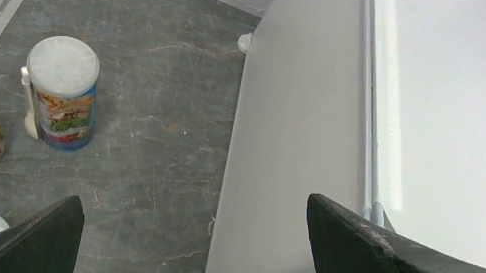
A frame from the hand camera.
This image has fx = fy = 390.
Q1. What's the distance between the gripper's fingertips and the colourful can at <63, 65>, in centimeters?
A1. about 27.6 cm

